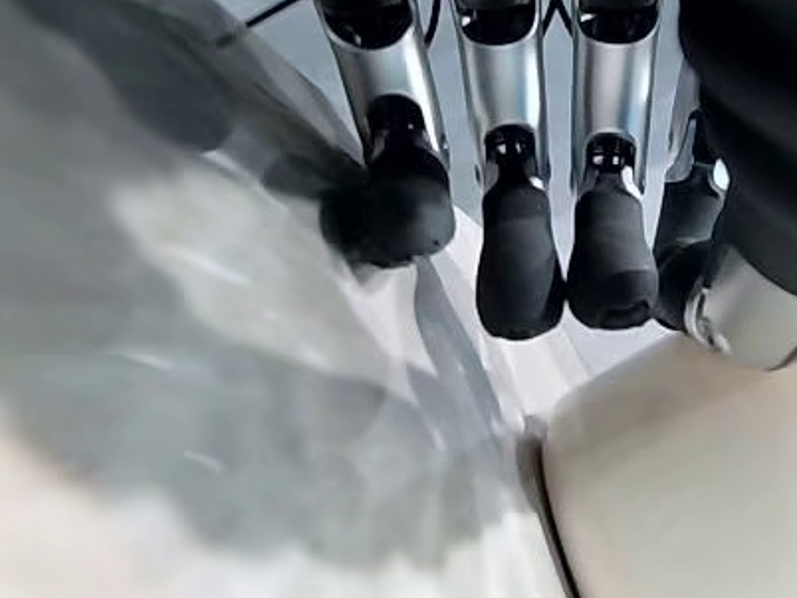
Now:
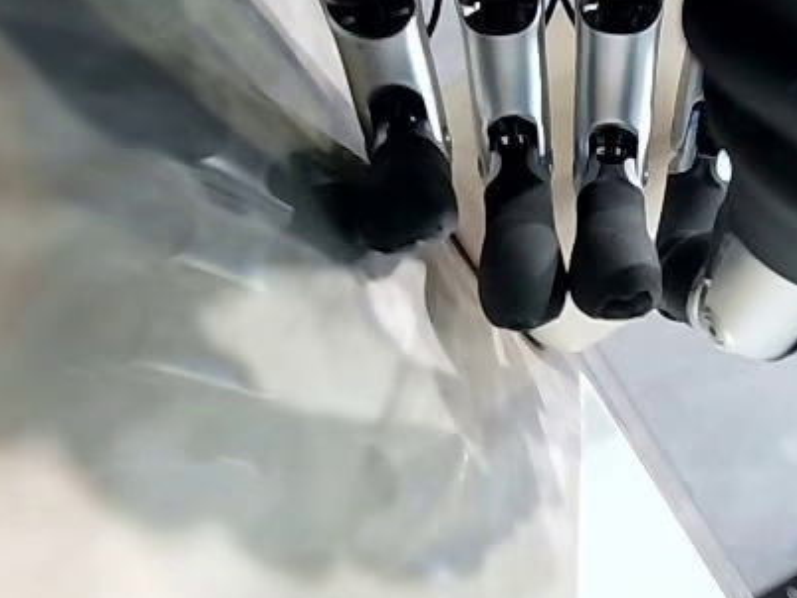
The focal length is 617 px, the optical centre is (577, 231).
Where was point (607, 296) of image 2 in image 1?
on the gripper
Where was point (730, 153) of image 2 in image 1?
on the gripper
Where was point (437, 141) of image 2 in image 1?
on the gripper
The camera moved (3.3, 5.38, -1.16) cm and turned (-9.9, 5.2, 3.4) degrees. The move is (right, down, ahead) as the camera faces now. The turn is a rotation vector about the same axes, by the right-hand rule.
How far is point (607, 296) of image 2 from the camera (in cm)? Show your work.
In image 1: it moves with the camera, so can't triangulate
Depth ~ 11.1 cm
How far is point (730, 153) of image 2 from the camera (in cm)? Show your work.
In image 1: it moves with the camera, so can't triangulate
Depth ~ 8.0 cm
